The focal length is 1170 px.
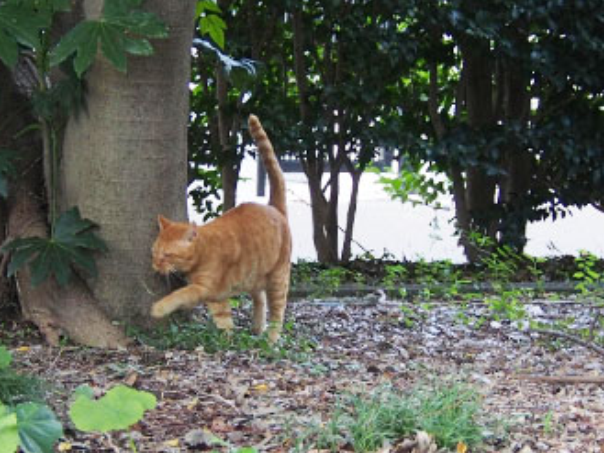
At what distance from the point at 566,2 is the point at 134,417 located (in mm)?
6690

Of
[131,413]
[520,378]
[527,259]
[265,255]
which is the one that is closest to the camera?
[131,413]

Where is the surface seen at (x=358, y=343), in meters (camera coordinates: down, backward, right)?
(0.54, -5.33, 0.26)

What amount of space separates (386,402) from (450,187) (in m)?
6.35

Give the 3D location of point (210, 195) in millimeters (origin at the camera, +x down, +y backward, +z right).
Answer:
(-245, -9130, -720)

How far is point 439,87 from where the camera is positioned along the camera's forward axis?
9408 millimetres

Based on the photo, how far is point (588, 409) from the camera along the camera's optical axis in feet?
13.0

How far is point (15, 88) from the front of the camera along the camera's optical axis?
507cm

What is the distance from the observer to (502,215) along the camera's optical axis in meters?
8.96

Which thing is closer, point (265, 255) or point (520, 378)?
point (520, 378)

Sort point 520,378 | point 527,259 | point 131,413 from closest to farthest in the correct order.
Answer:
1. point 131,413
2. point 520,378
3. point 527,259

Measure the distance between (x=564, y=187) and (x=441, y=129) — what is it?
1.06 metres

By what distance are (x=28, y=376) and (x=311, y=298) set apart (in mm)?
3212

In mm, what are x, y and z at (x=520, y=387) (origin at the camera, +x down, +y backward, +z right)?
(598, -4352, 806)

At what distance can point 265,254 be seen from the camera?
5302 millimetres

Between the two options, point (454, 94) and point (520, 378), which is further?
point (454, 94)

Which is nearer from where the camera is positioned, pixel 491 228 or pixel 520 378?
pixel 520 378

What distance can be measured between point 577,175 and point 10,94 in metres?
5.22

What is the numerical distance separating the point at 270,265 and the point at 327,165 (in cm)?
419

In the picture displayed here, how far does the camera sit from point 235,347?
190 inches

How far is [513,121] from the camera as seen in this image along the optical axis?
8610 mm

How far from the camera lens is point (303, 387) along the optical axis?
164 inches

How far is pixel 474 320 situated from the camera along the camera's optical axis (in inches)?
240
